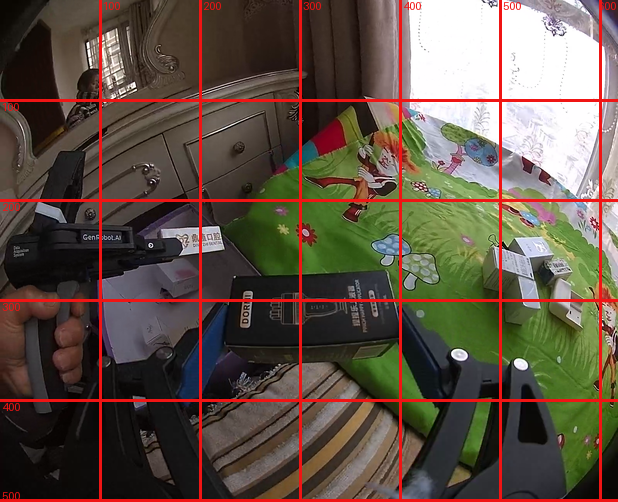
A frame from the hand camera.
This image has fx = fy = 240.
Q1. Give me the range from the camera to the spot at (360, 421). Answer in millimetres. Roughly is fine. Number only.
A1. 146

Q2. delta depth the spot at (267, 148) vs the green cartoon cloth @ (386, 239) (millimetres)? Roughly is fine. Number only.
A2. 248

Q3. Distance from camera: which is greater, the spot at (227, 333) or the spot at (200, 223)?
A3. spot at (200, 223)

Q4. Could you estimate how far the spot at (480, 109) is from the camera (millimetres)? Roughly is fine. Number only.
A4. 450

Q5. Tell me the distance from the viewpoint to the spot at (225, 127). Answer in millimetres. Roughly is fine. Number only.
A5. 446

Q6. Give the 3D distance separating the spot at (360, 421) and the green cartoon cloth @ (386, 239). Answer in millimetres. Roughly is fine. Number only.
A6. 234

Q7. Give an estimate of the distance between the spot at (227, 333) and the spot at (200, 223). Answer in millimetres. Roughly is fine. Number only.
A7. 371

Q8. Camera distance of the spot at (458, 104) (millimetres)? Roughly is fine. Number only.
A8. 494

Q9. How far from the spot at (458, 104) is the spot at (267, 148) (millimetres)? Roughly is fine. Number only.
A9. 550

